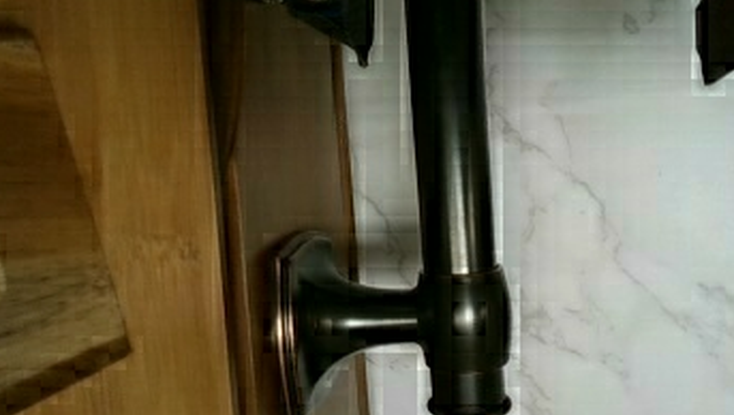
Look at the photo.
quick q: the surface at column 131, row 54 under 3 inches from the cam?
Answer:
no
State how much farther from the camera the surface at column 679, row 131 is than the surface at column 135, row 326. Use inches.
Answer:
3.4 inches
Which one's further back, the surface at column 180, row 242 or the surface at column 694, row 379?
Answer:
the surface at column 694, row 379
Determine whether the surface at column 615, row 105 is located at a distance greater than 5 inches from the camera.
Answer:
yes
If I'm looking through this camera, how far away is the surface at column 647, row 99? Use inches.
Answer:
9.6 inches
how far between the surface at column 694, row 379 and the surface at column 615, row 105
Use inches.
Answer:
4.3 inches
